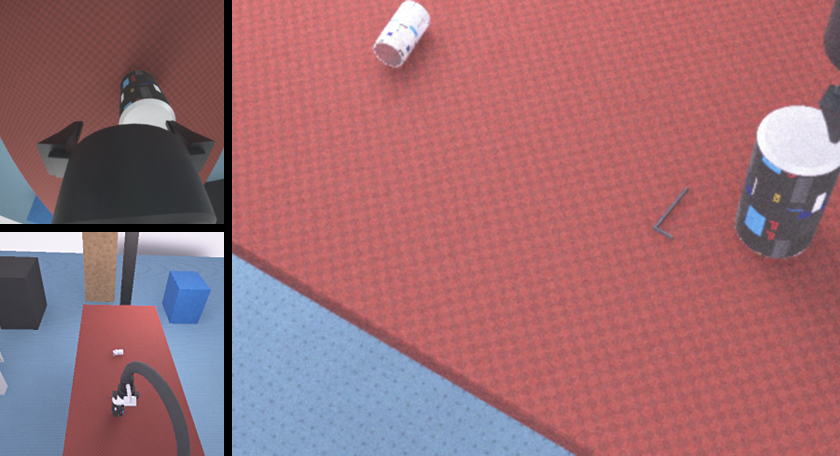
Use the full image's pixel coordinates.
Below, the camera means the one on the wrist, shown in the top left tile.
How far off is the can at column 143, row 101 from the point at column 133, row 88, in centimetres? Return JSON.
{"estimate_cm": 4.0}

Find the real distance, not the image one, between the point at column 178, row 33 and the point at column 0, row 69. Give it in centimetres. Return JSON.
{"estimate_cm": 35.6}

From the point at column 146, row 19, how far is the point at column 170, row 98, in centimetres? Return JSON.
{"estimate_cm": 15.1}

Can you see whether the point at column 178, row 33 or the can at column 143, row 101 is farther from the camera? Return JSON.
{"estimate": "point at column 178, row 33"}

Quick check: how far is the point at column 213, row 4 from the point at column 130, row 5, in centimetres? Return JSON.
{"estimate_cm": 14.9}

Which one's nearer, the point at column 146, row 19 or the point at column 0, row 69? Return JSON.
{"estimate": "point at column 146, row 19"}

Give me the depth of the point at column 130, row 5. Give it in centimetres. Return JSON.
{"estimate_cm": 20.6}

